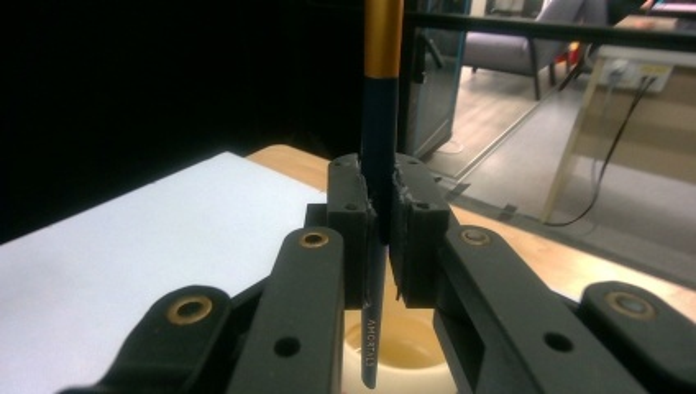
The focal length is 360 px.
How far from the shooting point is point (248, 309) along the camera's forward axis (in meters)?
0.07

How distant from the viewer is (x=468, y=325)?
7.3cm

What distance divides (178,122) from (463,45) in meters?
1.52

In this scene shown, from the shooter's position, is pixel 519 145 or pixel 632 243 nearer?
pixel 632 243

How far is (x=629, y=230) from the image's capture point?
58.95 inches

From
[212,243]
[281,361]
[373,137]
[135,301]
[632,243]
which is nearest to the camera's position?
[281,361]

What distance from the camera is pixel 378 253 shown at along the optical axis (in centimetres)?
10.2

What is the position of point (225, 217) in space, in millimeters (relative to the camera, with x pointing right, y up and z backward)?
(-144, -25, -424)

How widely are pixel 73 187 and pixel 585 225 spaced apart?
70.28 inches

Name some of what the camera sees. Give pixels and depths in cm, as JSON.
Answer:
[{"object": "dark pencil", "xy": [378, 164], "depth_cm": 9.7}]

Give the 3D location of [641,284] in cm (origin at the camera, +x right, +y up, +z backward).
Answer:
(29.5, -8.9, -35.5)

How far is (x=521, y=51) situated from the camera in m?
2.87

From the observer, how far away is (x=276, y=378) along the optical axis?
0.144 ft

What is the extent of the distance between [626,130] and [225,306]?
151.0 cm

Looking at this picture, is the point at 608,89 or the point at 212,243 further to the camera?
the point at 608,89

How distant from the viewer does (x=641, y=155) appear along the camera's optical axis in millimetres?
1200

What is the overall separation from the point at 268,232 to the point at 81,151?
1.804 ft

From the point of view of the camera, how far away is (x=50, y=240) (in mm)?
388
